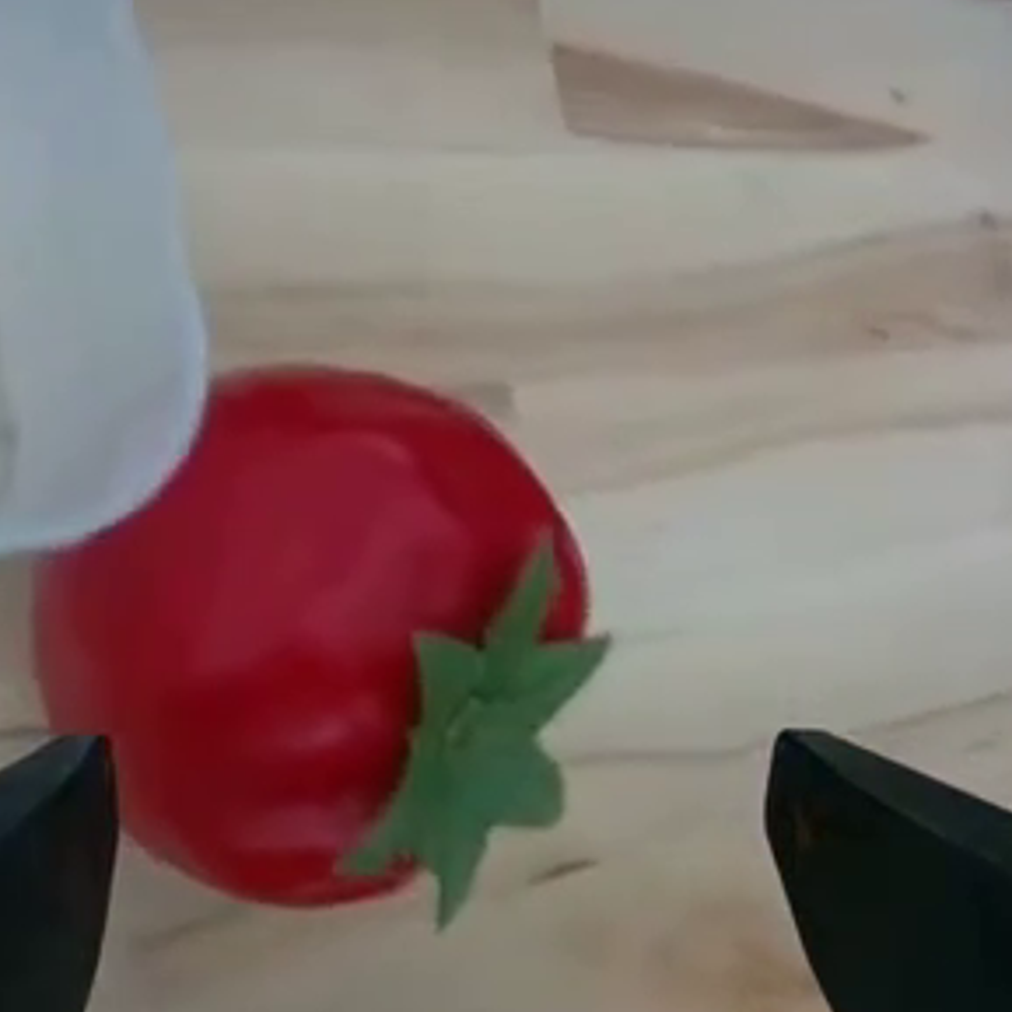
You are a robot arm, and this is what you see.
> A lid slides in horizontally and hides the round red toy tomato at 309,632 only after hiding the green calyx. From which side of the image does it enter: left or right?
right
> If the round red toy tomato at 309,632 were nudged slightly to the right from the camera's view, would the round red toy tomato at 309,632 and the green calyx end up further apart or closer together?
closer together
